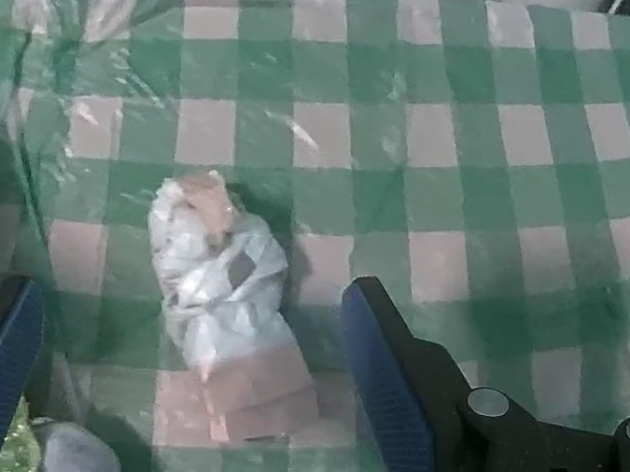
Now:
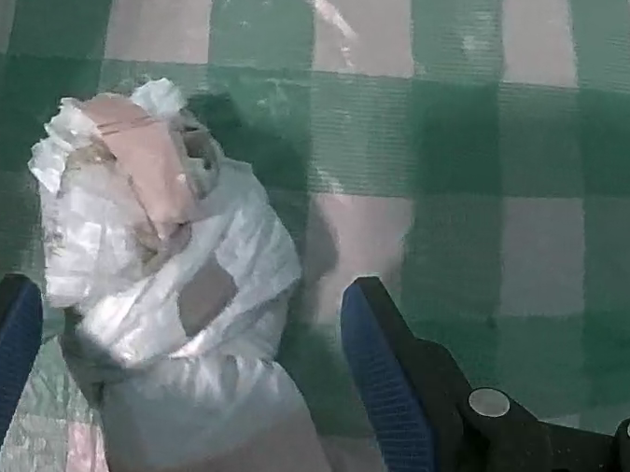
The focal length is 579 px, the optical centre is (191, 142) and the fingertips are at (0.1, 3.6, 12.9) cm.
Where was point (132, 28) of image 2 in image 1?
[189, 145]
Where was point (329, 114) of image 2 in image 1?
[303, 190]
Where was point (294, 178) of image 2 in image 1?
[284, 226]
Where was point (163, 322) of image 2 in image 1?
[221, 280]
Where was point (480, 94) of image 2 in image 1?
[393, 175]
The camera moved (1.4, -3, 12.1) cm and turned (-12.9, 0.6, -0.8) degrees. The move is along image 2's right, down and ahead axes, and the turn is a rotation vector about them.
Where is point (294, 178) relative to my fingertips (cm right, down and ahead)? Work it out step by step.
In image 1: (284, 226)
Lens distortion: small
Without the rotation = (284, 226) rotated by (12.9, -0.6, 0.8) degrees = (277, 96)
Parallax in y = 96 - 178 = -82 px
Pixels from centre = 96 - 142 = -46 px
Depth = (focal length · move down - pixels from centre · move ahead) / parallax = (579 · (-3) - (-46) · 12.1) / (-82) = (-1737 - (-556.6)) / (-82) = -1180.4 / (-82) = 14.4 cm
Right of the camera = (x - centre x) · depth / focal length = (294 - 191) · 14.4 / 579 = 2.6 cm
Down from the camera = (y - centre y) · depth / focal length = (178 - 142) · 14.4 / 579 = 0.9 cm
From the fingertips = (right, down, depth) - fingertips = (2.6, 0.9, 14.4) - (0.1, 3.6, 12.9) = (2.5, -2.7, 1.5) cm
Is that point where the fingertips would close? no
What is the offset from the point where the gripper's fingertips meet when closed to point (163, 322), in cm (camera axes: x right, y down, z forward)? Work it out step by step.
In image 1: (221, 280)
Lens distortion: small
Without the rotation = (221, 280) rotated by (12.9, -0.6, 0.8) degrees = (213, 147)
Parallax in y = 147 - 322 = -175 px
Pixels from centre = 147 - 142 = 5 px
Depth = (focal length · move down - pixels from centre · move ahead) / parallax = (579 · (-3) - 5 · 12.1) / (-175) = (-1737 - 60.5) / (-175) = -1797.5 / (-175) = 10.3 cm
Right of the camera = (x - centre x) · depth / focal length = (163 - 191) · 10.3 / 579 = -0.5 cm
Down from the camera = (y - centre y) · depth / focal length = (322 - 142) · 10.3 / 579 = 3.2 cm
From the fingertips = (right, down, depth) - fingertips = (-0.5, 3.2, 10.3) - (0.1, 3.6, 12.9) = (-0.6, -0.4, -2.6) cm
Is that point where the fingertips would close? yes
